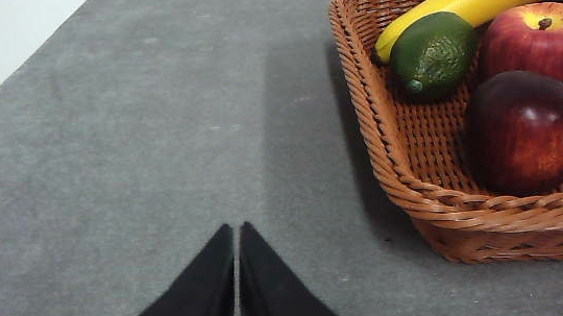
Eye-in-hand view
[request] Looking at the picture, what's the actual width of the green fruit?
[reply] Roughly 6.7 cm.
[request] Estimate how far from the lens the green fruit is.
[reply] Roughly 33.1 cm.
[request] depth of the red-and-yellow apple seen at (522, 39)
[reply] Roughly 30.1 cm.
